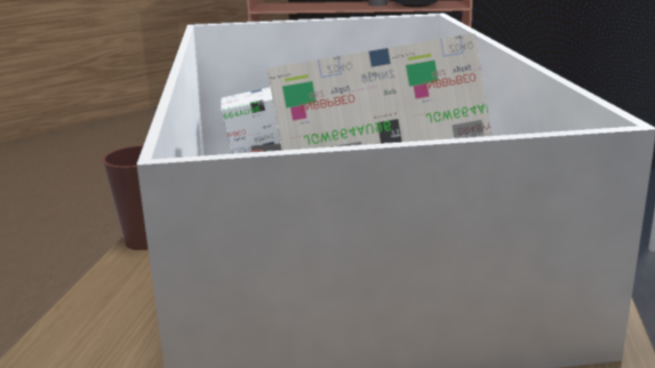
The surface at column 495, row 237 appears at a camera distance of 56.2 cm.
A straight line from the box at column 382, row 96 to the surface at column 318, row 356 would be 28.6 cm long.
Along the camera's viewing axis, the box at column 382, row 96 is 73.2 cm out.
The surface at column 613, row 196 is at a depth of 56.2 cm.
